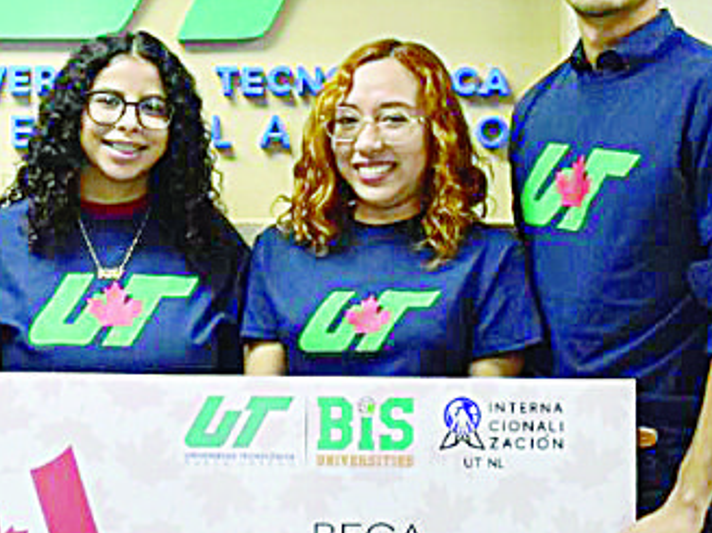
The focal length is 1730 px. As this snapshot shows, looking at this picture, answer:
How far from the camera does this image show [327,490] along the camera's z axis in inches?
83.6

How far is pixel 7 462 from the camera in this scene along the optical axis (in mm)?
2088

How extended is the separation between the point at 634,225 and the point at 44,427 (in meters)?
0.76

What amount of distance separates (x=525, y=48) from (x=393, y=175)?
72cm

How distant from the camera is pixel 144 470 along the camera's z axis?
211cm

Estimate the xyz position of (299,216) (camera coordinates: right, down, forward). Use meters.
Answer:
(-0.07, -0.06, 2.24)

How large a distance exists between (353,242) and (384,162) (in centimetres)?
11

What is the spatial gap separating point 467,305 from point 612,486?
286 mm

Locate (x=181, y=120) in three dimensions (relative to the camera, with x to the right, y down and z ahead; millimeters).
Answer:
(-228, -191, 2260)

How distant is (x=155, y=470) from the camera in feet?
6.92

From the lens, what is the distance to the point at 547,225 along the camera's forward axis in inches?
86.3

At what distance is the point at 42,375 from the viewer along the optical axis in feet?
6.85

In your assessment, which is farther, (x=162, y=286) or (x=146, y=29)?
(x=146, y=29)

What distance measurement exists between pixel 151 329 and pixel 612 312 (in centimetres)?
58

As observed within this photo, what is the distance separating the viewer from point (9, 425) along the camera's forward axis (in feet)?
6.86

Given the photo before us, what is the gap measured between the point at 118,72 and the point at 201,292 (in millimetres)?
303

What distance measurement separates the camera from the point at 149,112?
7.28ft

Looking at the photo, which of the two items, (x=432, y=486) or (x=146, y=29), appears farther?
(x=146, y=29)

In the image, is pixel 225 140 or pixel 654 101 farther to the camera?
pixel 225 140

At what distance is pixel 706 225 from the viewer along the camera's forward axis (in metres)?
2.08

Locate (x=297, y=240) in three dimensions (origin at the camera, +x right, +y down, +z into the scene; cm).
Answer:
(-8, -3, 224)
